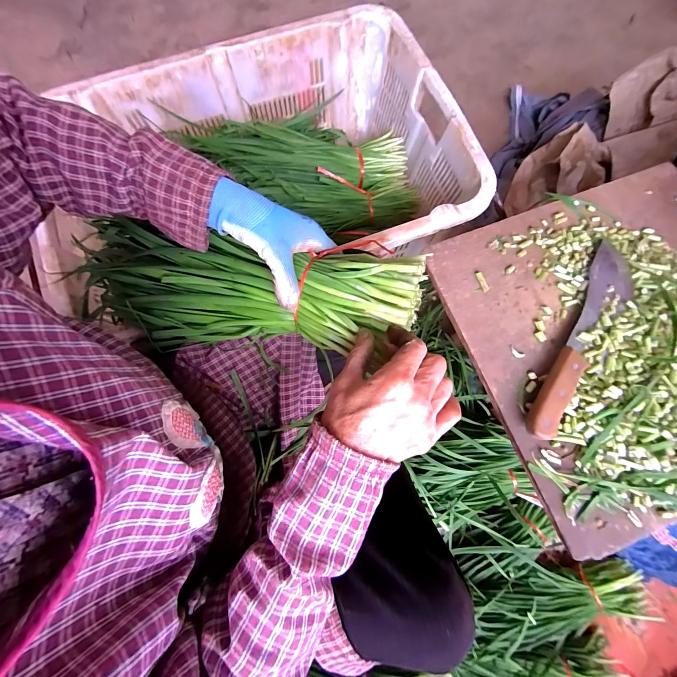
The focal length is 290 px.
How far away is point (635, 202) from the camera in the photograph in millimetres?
439

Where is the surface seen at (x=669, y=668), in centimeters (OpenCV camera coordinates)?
(65.8, 65.6, 58.1)

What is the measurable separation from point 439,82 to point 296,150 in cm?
27.7

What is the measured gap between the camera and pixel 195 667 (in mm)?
195

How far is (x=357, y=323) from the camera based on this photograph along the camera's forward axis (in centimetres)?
28.1

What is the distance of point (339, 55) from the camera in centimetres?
58.0

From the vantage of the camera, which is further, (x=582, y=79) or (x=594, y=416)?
(x=582, y=79)

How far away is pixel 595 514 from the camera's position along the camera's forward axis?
0.335 meters

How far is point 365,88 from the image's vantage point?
652 millimetres

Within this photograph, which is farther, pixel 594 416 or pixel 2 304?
pixel 594 416

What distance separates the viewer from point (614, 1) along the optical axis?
1.022 metres

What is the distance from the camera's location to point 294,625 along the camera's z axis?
0.683 feet

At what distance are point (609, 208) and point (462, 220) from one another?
210 millimetres

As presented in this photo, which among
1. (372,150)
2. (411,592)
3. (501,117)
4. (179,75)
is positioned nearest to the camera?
(411,592)

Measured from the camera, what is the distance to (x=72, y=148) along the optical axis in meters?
0.244

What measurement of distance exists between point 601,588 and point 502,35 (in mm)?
1587

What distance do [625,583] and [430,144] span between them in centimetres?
92.9

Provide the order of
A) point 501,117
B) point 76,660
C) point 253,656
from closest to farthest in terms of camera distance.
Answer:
point 76,660, point 253,656, point 501,117

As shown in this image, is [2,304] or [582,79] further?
[582,79]

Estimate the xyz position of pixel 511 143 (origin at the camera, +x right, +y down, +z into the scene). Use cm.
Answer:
(50.8, -57.5, 86.1)

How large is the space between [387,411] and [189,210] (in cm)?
25.1

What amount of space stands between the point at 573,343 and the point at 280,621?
0.420 metres

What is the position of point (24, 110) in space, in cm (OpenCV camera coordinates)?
(-24.5, -17.8, 22.8)
